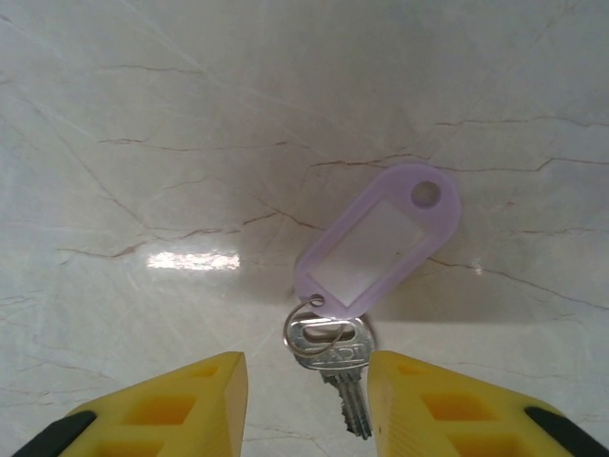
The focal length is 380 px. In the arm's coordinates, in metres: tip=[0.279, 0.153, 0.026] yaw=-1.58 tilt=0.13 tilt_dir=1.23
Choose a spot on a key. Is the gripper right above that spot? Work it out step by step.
Key: at (344, 371)
Where the gripper would land: (312, 327)
Error right in the image ≈ 0.009 m
Error up in the image ≈ -0.016 m
Image right, in the arm's axes = (cos(yaw), sin(yaw)) = (cos(-1.58), sin(-1.58)) = (-0.009, -1.000)
Image up, in the arm's axes = (-sin(yaw), cos(yaw)) = (1.000, -0.009)
Move = error right · image right + error up · image up = 0.009 · (-0.009, -1.000) + (-0.016) · (1.000, -0.009) = (-0.016, -0.009) m
New position = tip + move = (0.279, 0.153) + (-0.016, -0.009) = (0.263, 0.144) m
Length of the move = √((-0.016)² + (-0.009)²) = 0.018 m
Lined up (within 0.02 m)? 0.018 < 0.02, so yes
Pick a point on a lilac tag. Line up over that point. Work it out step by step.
Lilac tag: at (381, 243)
Where the gripper would land: (312, 327)
Error right in the image ≈ 0.017 m
Error up in the image ≈ 0.028 m
Image right, in the arm's axes = (cos(yaw), sin(yaw)) = (cos(-1.58), sin(-1.58)) = (-0.009, -1.000)
Image up, in the arm's axes = (-sin(yaw), cos(yaw)) = (1.000, -0.009)
Move = error right · image right + error up · image up = 0.017 · (-0.009, -1.000) + 0.028 · (1.000, -0.009) = (0.028, -0.017) m
New position = tip + move = (0.279, 0.153) + (0.028, -0.017) = (0.307, 0.136) m
Length of the move = √(0.028² + (-0.017)²) = 0.033 m
Already lined up (within 0.02 m)? 0.033 ≥ 0.02, so no
